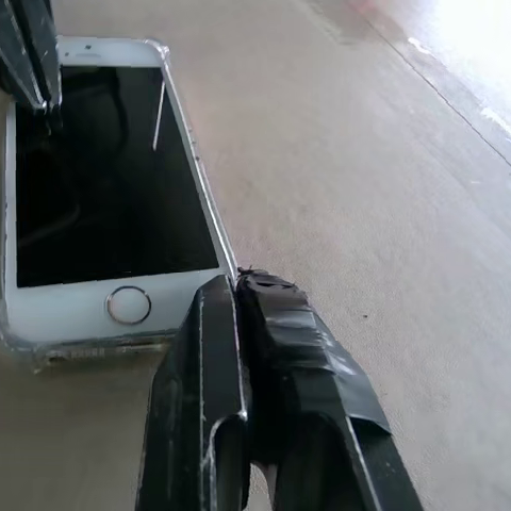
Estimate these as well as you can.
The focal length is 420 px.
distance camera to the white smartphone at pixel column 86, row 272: 99 mm
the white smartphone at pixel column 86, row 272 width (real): 56 mm
